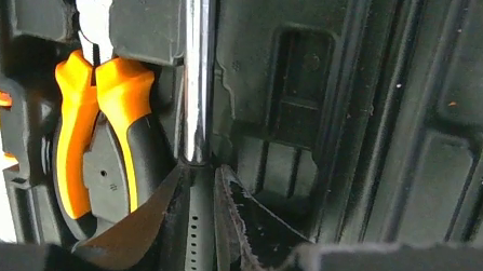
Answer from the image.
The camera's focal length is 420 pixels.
How far is the handle located at <78, 110> beyond where the jaws currently end, along the gripper axis?
Answer: 1.2 inches
What is the Euclidean distance from the gripper fingertips to the black tool case located at <380, 78>?
Answer: 2.7 inches
For alignment with the handle located at <78, 110>, would you move the gripper left or right?
Answer: left
